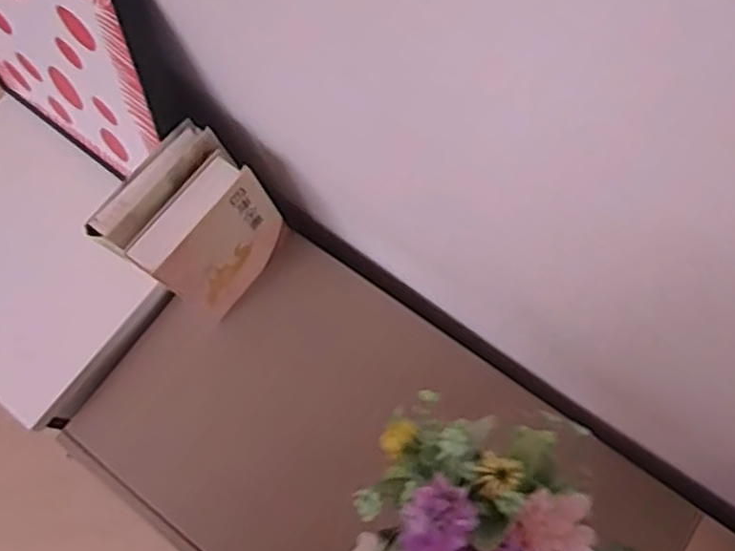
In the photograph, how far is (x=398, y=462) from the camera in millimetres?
600

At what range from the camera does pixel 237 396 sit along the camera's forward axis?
1.12m

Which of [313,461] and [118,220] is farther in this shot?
[313,461]

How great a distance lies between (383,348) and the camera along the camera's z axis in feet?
3.91

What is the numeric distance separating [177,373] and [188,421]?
0.08m

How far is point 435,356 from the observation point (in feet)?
3.94

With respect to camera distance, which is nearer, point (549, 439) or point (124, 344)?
point (549, 439)

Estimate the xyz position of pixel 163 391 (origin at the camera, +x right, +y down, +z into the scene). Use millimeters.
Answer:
(-301, 169, 1062)

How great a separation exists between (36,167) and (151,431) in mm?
423

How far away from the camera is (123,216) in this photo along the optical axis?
716 millimetres

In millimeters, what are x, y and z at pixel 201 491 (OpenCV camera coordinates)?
(-257, 333, 1122)

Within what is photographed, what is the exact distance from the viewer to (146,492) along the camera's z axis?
1.08m

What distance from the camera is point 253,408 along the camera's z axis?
1.14m

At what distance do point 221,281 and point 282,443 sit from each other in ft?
1.35

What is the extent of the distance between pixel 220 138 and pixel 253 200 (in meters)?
0.09

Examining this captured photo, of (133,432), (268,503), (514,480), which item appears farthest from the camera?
(268,503)

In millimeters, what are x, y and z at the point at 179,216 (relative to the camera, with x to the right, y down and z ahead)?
(-197, -63, 733)

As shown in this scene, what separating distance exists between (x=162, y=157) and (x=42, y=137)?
0.41 meters

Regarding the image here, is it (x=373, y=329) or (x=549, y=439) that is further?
(x=373, y=329)

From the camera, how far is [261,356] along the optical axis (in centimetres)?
112.6

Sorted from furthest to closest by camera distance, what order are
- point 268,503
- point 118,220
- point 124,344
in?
point 268,503
point 124,344
point 118,220

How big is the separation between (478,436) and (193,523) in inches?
26.71

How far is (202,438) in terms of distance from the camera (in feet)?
3.63
